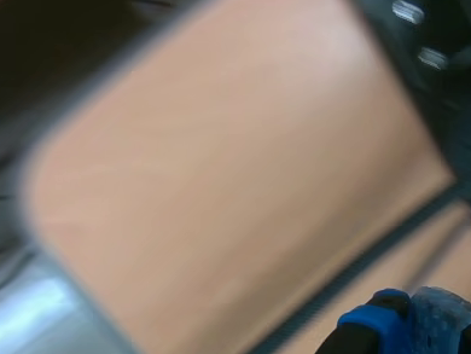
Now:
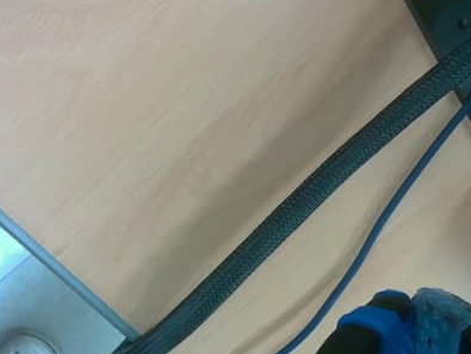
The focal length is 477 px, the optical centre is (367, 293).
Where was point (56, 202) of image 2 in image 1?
[126, 278]
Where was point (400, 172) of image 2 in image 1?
[417, 264]
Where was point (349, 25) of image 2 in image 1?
[379, 146]
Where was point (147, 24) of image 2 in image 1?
[218, 143]
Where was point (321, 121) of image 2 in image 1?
[352, 220]
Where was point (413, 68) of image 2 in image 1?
[430, 181]
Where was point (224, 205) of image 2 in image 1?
[264, 287]
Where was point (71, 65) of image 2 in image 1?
[155, 172]
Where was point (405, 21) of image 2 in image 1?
[424, 144]
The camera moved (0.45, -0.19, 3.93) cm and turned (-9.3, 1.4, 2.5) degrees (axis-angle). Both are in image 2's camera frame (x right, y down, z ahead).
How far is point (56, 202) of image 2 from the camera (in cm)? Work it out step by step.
Same point in image 1: (126, 278)
Lens distortion: too large to triangulate
Depth ~ 24.6 cm
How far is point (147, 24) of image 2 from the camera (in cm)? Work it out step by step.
Same point in image 1: (218, 143)
Lens distortion: small
With the camera's turn undone = (218, 143) rotated by (9.3, -1.4, -2.5) degrees = (186, 58)
Parallax in x = 186 - 147 = 39 px
Pixels from centre = 186 - 367 = -181 px
Depth = (focal length * move right - pixels from centre * move ahead) / parallax = (477 * 0.45 - (-181) * 3.93) / 39 = (214.65 - (-711.33)) / 39 = 925.98 / 39 = 23.7 cm
